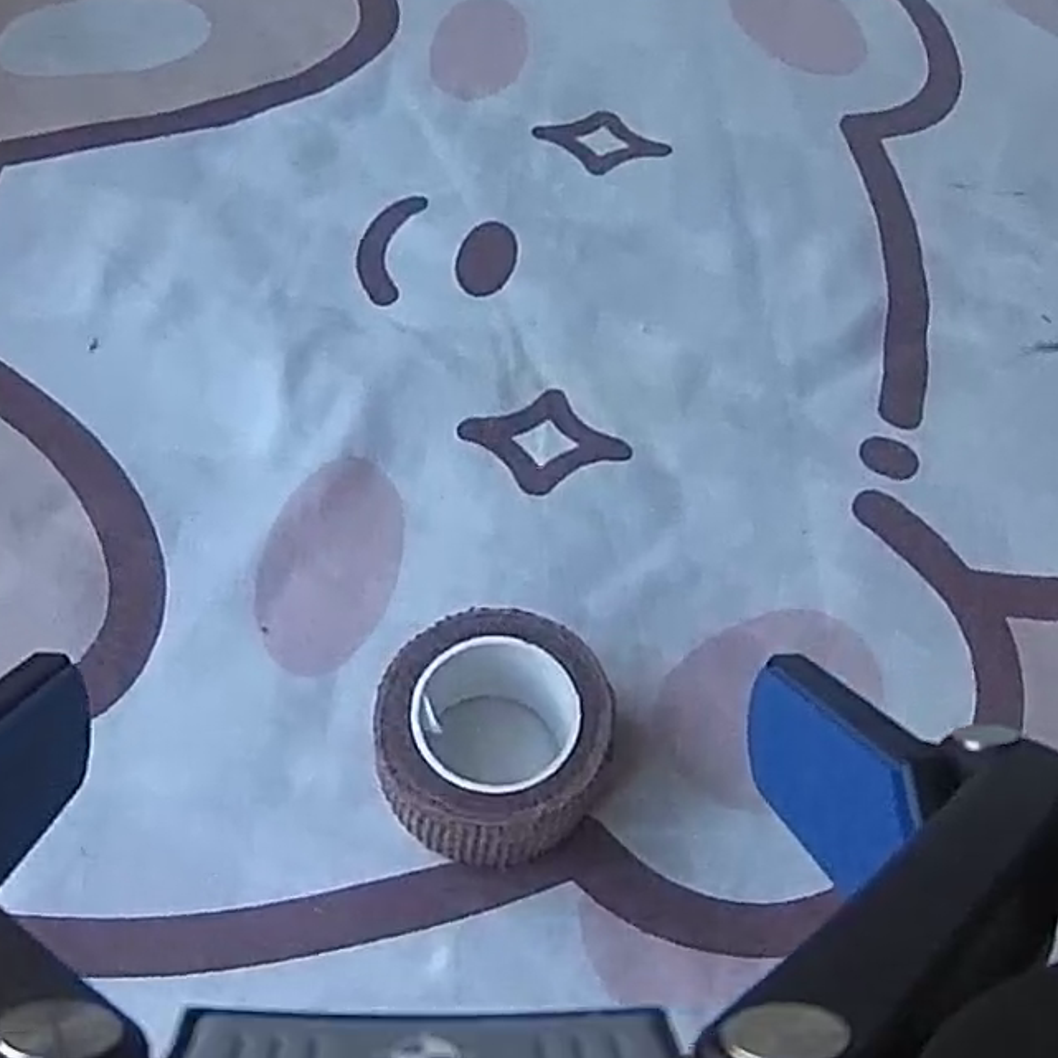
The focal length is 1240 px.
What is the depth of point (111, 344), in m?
0.277
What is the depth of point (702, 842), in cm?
22.1
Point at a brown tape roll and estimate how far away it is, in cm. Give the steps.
Pixel: (510, 781)
Endpoints: (493, 608), (493, 867)
Apparent size = 867 − 608 = 259 px
Actual size ≈ 4.6 cm
Distance = focal length × actual size ÷ apparent size = 1240 × 4.6 ÷ 259 = 22.0 cm
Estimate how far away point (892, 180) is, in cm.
32.5
